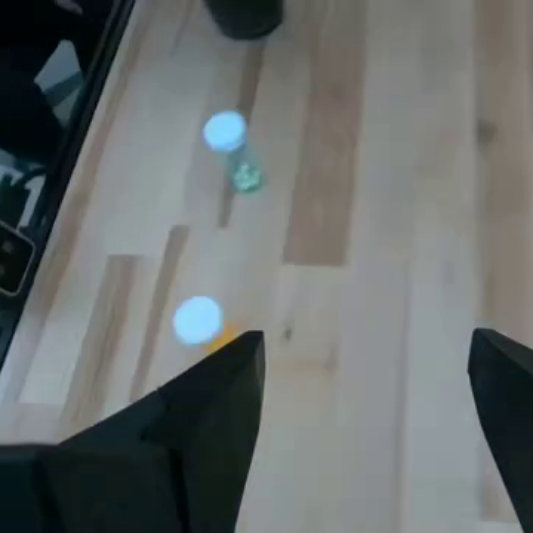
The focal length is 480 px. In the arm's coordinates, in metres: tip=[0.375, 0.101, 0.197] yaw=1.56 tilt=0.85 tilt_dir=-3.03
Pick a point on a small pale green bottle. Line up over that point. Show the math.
Small pale green bottle: at (224, 131)
Going straight down, the gripper lands at: (388, 454)
Gap right in the picture ≈ -0.094 m
Gap up in the picture ≈ 0.189 m
Picture right, in the arm's axes = (cos(yaw), sin(yaw)) = (cos(1.56), sin(1.56)) = (0.011, 1.000)
Picture up, in the arm's axes = (-sin(yaw), cos(yaw)) = (-1.000, 0.011)
Move = gap right × picture right + gap up × picture up = -0.094 × (0.011, 1.000) + 0.189 × (-1.000, 0.011) = (-0.190, -0.092) m
Target = tip + move = (0.375, 0.101) + (-0.190, -0.092) = (0.185, 0.009) m
Length of the move = √((-0.190)² + (-0.092)²) = 0.211 m
Lined up before moving (within 0.02 m)? 0.211 ≥ 0.02, so no
